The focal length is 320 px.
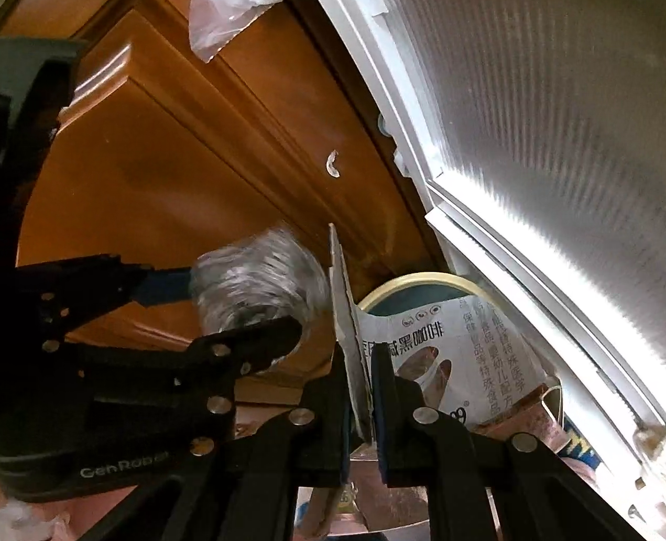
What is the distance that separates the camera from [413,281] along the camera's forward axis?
364 millimetres

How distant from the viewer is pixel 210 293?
133 millimetres

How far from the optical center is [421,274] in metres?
0.36

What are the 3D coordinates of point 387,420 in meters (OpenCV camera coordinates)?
(0.014, 0.038, 0.077)

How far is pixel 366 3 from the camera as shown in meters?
0.09

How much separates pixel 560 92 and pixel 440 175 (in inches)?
4.51

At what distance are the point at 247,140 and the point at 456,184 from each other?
0.13 metres

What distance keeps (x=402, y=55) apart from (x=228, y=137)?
11.2 centimetres

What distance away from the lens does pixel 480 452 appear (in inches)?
2.48

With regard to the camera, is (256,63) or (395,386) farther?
(256,63)

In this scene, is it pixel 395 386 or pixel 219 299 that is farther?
pixel 219 299

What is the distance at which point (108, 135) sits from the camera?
0.13 meters

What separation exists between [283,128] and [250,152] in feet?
0.08

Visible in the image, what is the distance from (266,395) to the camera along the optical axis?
414mm

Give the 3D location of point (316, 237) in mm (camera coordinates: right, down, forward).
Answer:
(-15, -28, 281)

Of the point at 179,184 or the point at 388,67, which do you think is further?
the point at 179,184

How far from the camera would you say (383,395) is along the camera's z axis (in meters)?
0.09

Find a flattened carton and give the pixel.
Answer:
[455, 351]
